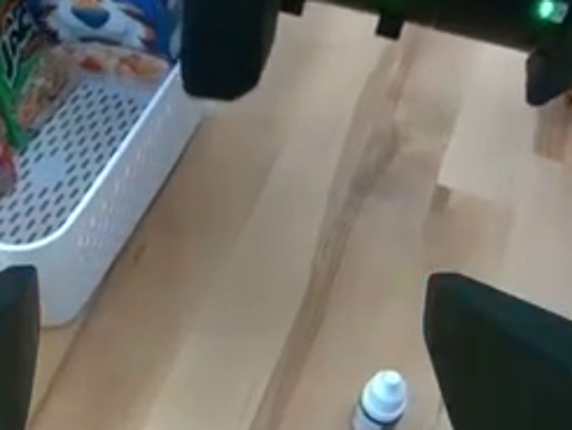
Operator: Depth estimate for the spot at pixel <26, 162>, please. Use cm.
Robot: 42.6 cm
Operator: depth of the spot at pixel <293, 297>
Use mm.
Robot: 392 mm
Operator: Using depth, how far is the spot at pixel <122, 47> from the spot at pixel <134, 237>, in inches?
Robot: 4.0 in
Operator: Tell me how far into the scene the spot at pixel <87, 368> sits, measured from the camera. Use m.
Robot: 0.359 m
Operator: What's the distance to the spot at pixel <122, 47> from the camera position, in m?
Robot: 0.380 m
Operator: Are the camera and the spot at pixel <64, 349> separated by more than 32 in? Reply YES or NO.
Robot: NO
